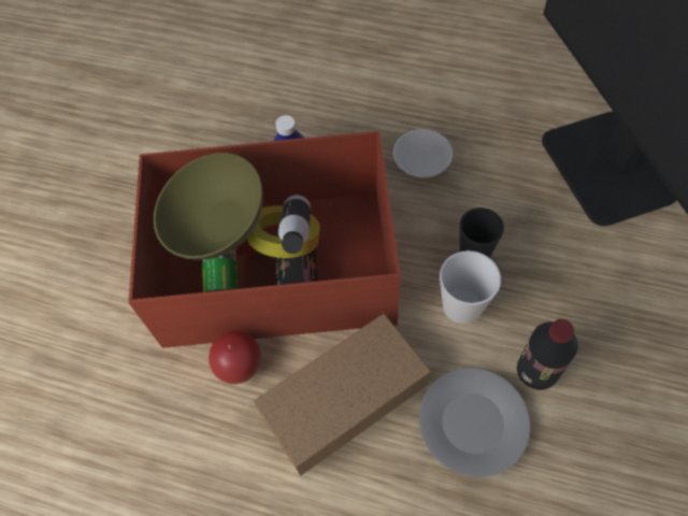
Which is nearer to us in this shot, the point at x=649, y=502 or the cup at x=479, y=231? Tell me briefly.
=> The point at x=649, y=502, it seems.
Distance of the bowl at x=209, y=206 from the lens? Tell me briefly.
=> Its depth is about 1.059 metres.
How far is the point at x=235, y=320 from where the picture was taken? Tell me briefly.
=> 1.018 metres or so.
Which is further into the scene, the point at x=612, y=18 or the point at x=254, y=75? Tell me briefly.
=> The point at x=254, y=75 is farther.
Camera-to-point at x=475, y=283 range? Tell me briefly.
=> It's roughly 1.082 metres from the lens.
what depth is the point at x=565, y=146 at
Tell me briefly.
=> About 1.231 metres.
